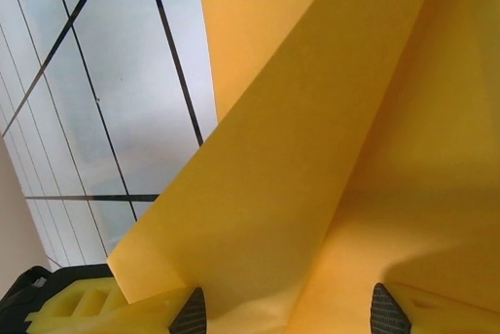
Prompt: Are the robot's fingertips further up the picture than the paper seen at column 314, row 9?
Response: Nope

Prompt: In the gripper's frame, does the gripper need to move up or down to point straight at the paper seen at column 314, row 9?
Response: Up

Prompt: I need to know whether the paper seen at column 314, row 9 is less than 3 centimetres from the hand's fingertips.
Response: Nope

